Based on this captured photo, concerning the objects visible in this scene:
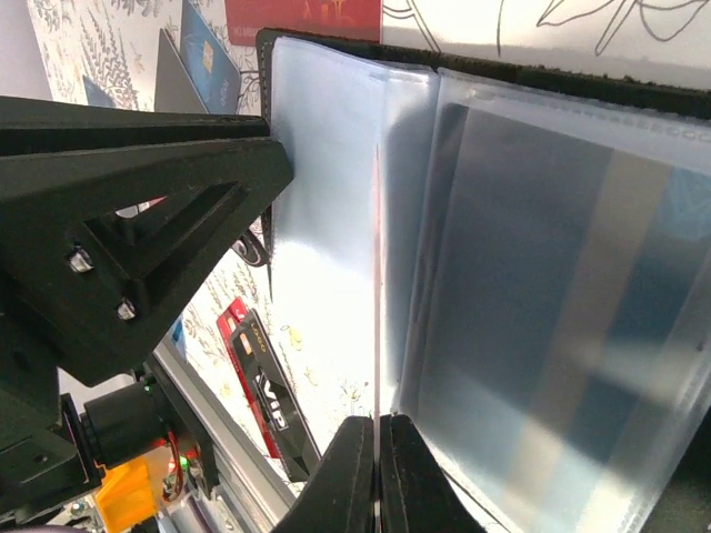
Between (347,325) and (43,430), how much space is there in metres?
0.087

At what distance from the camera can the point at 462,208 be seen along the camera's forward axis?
0.104m

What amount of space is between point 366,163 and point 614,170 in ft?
0.206

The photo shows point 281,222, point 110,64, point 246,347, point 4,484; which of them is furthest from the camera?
point 4,484

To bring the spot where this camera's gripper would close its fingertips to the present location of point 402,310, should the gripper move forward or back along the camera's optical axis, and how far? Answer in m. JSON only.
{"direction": "forward", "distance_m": 0.029}

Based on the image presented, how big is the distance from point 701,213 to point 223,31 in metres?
0.168

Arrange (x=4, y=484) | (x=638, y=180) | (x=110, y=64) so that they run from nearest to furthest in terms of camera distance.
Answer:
(x=638, y=180) → (x=110, y=64) → (x=4, y=484)

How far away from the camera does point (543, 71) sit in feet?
0.275

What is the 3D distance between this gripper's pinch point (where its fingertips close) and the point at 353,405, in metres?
0.085

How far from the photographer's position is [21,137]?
12.9 centimetres

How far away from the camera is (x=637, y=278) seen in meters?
0.078

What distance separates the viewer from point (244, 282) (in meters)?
0.229

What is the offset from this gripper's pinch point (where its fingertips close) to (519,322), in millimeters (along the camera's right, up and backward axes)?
(29, 23, -4)

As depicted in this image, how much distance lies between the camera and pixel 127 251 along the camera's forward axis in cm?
15.5

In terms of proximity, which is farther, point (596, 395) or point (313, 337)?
point (313, 337)

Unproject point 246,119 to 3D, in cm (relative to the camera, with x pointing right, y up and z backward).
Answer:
(-3.4, 4.6, -15.2)

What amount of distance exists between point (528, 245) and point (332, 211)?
65mm

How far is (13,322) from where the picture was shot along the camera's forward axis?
0.388 feet

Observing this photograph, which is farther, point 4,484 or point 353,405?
point 4,484

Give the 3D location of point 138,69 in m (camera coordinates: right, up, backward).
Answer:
(-0.121, 0.110, -0.271)

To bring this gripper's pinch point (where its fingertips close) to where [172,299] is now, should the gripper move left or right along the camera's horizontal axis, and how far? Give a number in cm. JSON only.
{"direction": "left", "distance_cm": 6.0}

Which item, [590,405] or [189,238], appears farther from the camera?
[189,238]

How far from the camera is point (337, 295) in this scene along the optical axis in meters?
0.156

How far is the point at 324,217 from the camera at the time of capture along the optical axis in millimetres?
145

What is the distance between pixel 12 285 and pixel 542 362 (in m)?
0.120

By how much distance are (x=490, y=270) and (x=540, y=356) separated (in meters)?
0.021

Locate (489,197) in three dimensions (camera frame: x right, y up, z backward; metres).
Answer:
(0.028, 0.014, -0.097)
